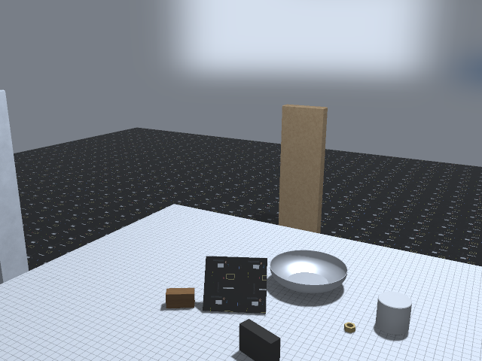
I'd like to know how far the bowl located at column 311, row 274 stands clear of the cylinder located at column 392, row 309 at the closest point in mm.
101 mm
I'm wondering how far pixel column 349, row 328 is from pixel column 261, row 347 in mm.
200 mm
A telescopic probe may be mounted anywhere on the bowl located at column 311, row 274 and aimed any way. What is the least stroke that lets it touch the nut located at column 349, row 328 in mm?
96 mm
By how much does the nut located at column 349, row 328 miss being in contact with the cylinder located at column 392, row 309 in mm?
46 mm
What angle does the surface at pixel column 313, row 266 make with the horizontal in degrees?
29°
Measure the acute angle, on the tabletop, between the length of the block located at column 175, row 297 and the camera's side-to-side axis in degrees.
3°
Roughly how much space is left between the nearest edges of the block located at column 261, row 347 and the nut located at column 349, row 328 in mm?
168 mm
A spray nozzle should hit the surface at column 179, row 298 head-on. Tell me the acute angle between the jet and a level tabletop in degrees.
0°
